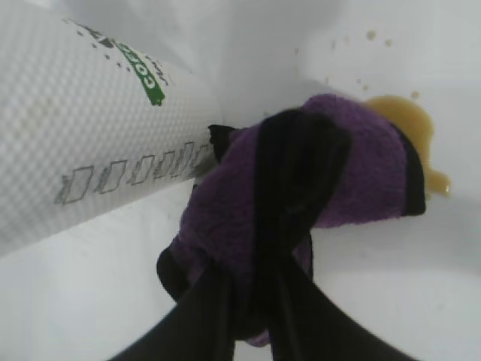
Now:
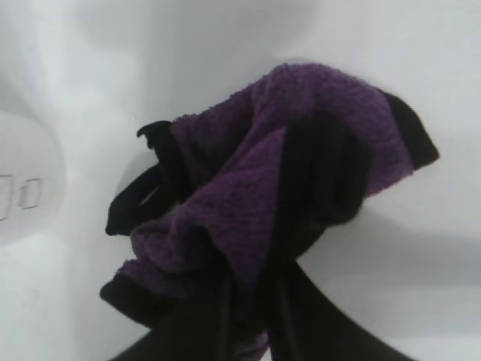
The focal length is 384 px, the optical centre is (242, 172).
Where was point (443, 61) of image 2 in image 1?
out of view
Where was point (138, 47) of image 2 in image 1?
out of view
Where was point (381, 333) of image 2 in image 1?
out of view
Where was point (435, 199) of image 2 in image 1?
out of view
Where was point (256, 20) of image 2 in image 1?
out of view
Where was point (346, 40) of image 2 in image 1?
out of view
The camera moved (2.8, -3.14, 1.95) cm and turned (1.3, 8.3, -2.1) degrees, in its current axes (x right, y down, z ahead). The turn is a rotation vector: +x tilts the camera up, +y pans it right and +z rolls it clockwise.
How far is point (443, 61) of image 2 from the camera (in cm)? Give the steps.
Same point in image 1: out of view, so can't triangulate
Estimated depth ~ 11.7 cm
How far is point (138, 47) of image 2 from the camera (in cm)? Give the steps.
Same point in image 1: out of view, so can't triangulate
Estimated depth ~ 15.2 cm
